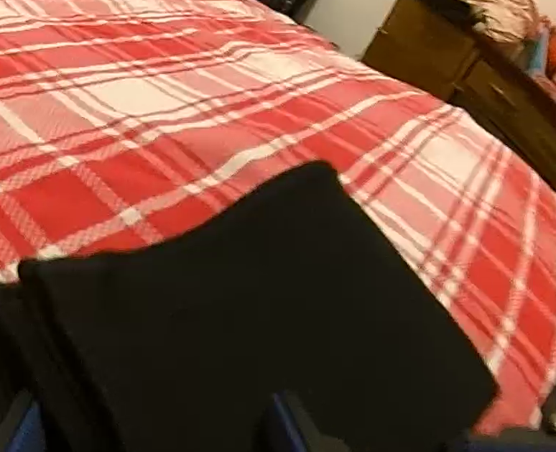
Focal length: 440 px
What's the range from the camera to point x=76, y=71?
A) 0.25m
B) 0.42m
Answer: A
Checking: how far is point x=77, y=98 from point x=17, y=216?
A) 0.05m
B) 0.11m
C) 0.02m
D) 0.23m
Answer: B
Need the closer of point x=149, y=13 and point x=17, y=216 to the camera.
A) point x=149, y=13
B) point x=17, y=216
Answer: B
